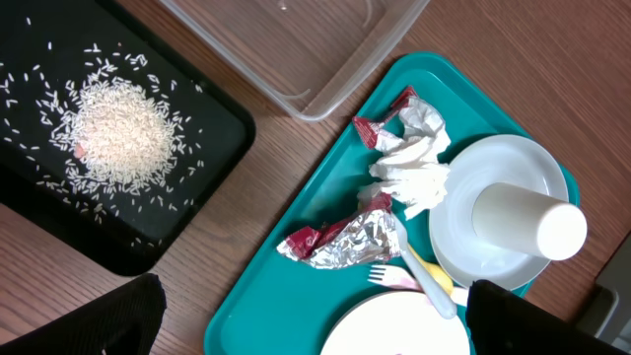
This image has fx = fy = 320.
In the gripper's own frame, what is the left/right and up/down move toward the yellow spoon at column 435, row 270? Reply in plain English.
To center the yellow spoon at column 435, row 270 on the tool axis, the gripper moves 13.4 cm right and 18.0 cm down.

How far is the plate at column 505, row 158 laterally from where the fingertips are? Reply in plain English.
I need to move sideways to line up with the plate at column 505, row 158, and the move is 22.4 cm right.

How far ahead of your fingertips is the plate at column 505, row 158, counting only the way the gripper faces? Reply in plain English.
The remaining forward travel before the fingers are even with the plate at column 505, row 158 is 28.0 cm.

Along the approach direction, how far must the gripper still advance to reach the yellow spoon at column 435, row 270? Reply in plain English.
In the gripper's forward direction, the gap from the tips to the yellow spoon at column 435, row 270 measures 20.8 cm.

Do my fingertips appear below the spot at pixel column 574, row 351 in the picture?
No.

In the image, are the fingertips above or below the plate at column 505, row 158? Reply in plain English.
The fingertips appear below the plate at column 505, row 158 in the image.

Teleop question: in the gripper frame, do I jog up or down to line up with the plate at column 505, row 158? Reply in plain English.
For pointing at the plate at column 505, row 158, the required vertical shift in the gripper's own frame is down.

